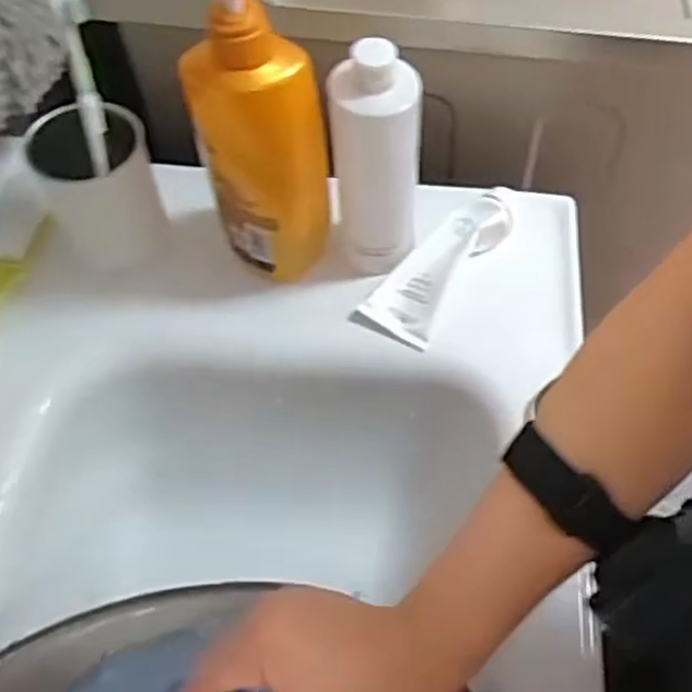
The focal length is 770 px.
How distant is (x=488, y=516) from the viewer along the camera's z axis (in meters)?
0.358

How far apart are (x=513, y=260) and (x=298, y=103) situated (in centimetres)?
24.2

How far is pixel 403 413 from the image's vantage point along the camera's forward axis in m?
0.616

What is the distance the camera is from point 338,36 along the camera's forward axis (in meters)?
0.638

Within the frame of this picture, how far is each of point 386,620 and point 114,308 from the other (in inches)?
14.11

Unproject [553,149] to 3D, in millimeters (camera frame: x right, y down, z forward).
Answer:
(205, -194, 721)

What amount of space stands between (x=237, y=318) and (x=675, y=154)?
443mm

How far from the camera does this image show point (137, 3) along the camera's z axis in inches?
25.54

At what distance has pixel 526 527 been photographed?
1.150 ft

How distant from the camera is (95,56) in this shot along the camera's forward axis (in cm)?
69.5

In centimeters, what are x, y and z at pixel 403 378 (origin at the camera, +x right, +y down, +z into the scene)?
(4.8, 2.3, 59.8)

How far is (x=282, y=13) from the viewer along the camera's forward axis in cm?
63.4

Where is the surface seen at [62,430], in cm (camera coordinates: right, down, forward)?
(-19.8, 5.7, 60.0)

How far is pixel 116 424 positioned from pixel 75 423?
27 millimetres

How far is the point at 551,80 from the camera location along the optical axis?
0.658 metres

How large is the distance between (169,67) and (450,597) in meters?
0.522

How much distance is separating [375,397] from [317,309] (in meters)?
0.083

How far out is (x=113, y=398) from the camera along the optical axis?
1.990ft
